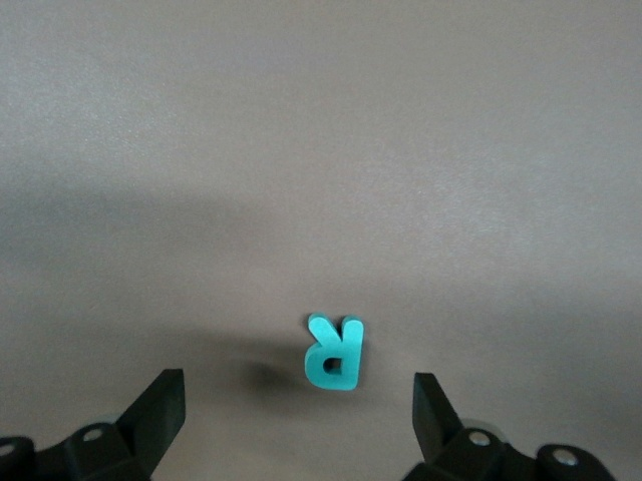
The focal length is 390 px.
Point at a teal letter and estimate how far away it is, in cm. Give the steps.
Pixel: (342, 378)
Edges: (330, 389), (335, 329)
Span in pixels = √((335 - 330)² + (389 - 329)²) = 60 px
True span ≈ 2.8 cm
Distance = focal length · true span / span in pixels = 390 · 2.8 / 60 = 18.2 cm
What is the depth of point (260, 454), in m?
0.186
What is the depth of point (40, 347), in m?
0.173
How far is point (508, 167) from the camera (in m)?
0.185
